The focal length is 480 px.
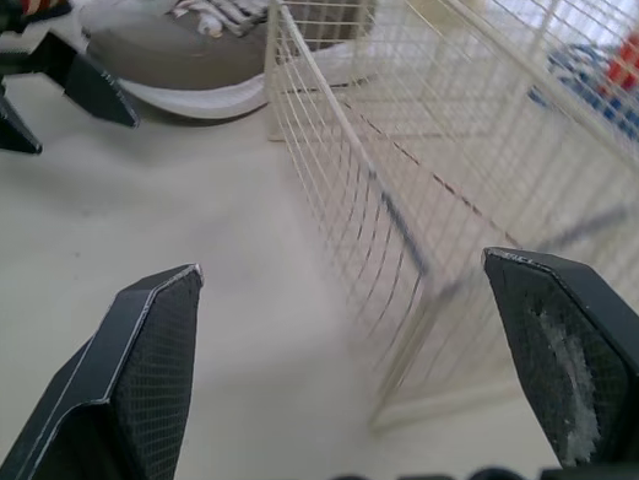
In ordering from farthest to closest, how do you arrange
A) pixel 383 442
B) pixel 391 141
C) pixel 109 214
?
1. pixel 391 141
2. pixel 109 214
3. pixel 383 442

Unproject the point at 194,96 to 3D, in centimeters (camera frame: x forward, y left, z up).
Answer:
(36.0, 9.4, 10.7)

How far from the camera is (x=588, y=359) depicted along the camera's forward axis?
0.067 meters

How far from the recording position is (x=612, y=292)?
2.82 inches

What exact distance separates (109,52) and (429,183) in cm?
25.7

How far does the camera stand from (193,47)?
1.145ft

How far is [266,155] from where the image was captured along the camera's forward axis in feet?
1.223

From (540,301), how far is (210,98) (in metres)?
0.332

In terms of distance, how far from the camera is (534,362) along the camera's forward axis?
0.083 metres

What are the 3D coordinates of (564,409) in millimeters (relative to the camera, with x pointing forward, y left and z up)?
(73, -38, -26)

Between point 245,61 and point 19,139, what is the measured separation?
0.577 ft

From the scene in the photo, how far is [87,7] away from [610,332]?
486mm

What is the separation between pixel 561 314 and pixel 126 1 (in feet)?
1.512

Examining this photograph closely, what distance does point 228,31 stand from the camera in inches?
14.39

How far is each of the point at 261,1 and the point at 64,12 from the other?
22.5 centimetres

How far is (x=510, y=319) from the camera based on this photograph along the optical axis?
9.2 cm

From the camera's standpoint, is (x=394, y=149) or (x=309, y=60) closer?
(x=309, y=60)

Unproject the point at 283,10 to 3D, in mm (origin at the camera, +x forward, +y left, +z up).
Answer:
(315, 23, 148)

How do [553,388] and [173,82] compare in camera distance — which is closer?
[553,388]

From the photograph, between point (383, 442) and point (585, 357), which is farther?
point (383, 442)

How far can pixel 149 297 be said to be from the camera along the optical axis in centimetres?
7.6

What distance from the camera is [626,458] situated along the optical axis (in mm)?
63

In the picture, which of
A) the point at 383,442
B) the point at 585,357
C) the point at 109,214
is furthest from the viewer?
the point at 109,214
